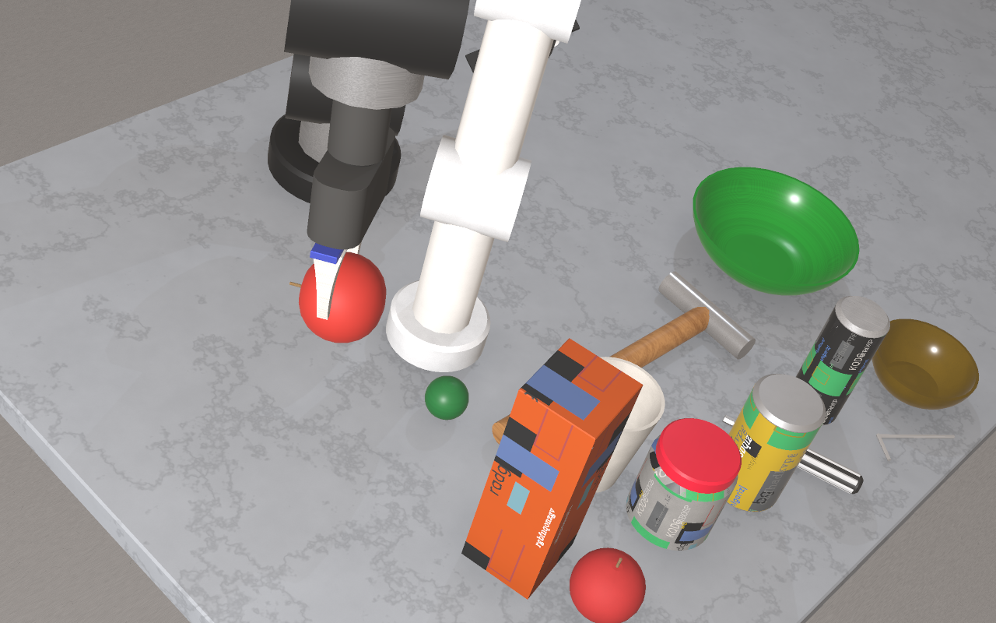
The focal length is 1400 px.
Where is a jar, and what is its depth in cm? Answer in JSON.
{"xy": [684, 483], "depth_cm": 115.2}
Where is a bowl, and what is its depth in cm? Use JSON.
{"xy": [773, 231], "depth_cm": 155.0}
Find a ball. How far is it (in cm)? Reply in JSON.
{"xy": [447, 397], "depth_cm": 123.2}
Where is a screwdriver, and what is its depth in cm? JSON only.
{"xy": [825, 469], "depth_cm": 129.8}
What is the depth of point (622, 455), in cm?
119.3
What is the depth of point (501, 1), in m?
1.093
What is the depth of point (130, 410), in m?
1.189
